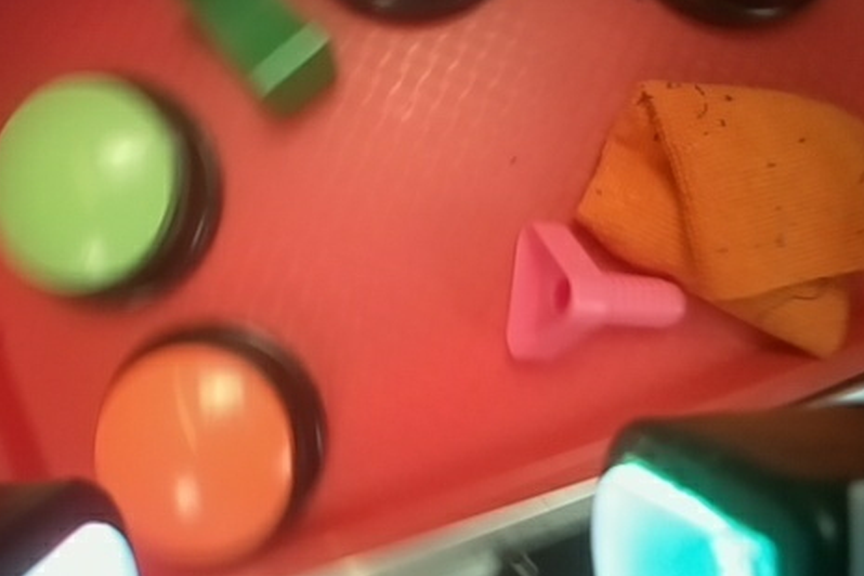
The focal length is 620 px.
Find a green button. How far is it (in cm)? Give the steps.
Location: (86, 164)
Edge pixels: (35, 280), (131, 88)
Size in the image = √((131 − 35)² + (280 − 88)²) = 215 px
Physical size ≈ 7.9 cm
Distance = focal length × physical size ÷ size in the image = 620 × 7.9 ÷ 215 = 22.8 cm
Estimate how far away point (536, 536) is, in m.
0.228
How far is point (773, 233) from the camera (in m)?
0.200
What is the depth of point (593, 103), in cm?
22.9
